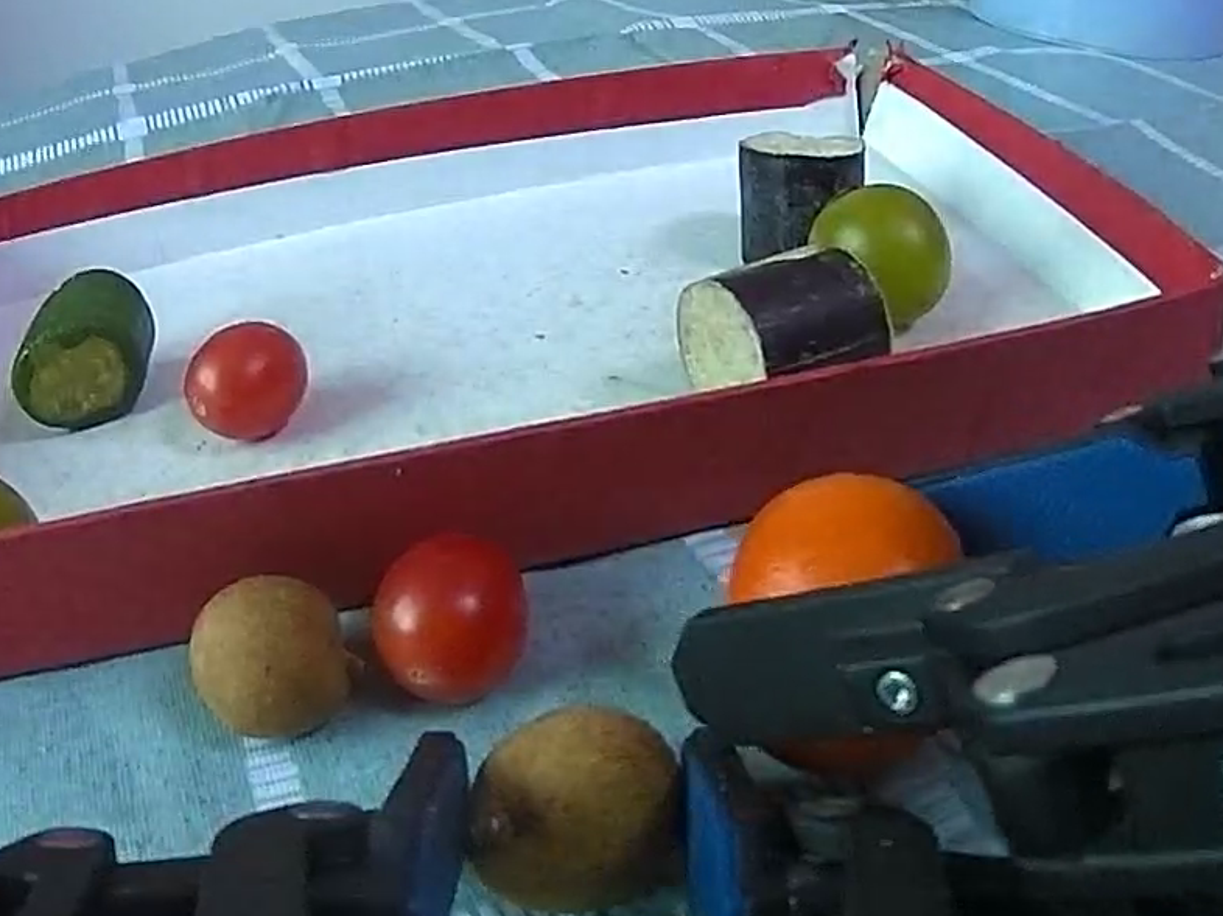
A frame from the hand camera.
Of the red tomato located at 452,605 and the green fruit located at 901,240, is the green fruit located at 901,240 the one that isn't nearer the camera?
A. no
B. yes
-> B
Which way must the camera pan, left or right, for the green fruit located at 901,240 to arrive at the middle of the frame?
A. left
B. right
-> B
After applying np.flipud to the image, which would appear lower, the red tomato located at 452,605 or the green fruit located at 901,240?
A. the green fruit
B. the red tomato
-> A
If you cut the photo vertically between the green fruit located at 901,240 and the red tomato located at 452,605, would the red tomato located at 452,605 be on the left-hand piece?
A. yes
B. no
-> A
Counting pixel rows from the top of the image, which of the red tomato located at 452,605 or the green fruit located at 901,240 has the lower row index?
A. the red tomato
B. the green fruit
-> B
